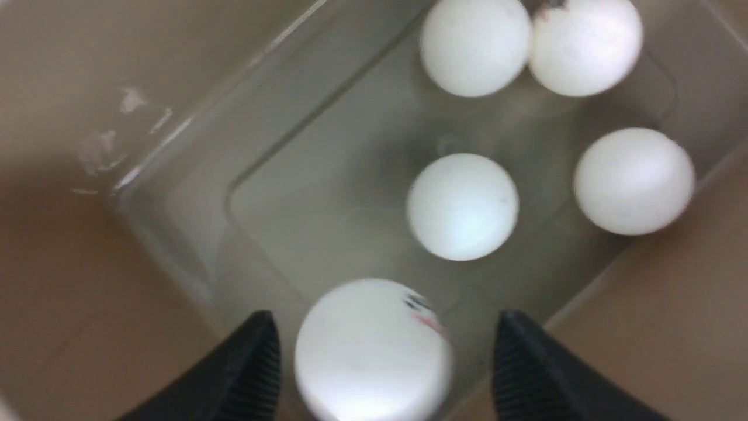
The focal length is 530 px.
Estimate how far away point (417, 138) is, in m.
0.21
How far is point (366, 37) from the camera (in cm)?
21.4
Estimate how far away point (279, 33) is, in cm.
21.3
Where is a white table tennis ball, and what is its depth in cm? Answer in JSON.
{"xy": [634, 179], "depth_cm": 18.1}
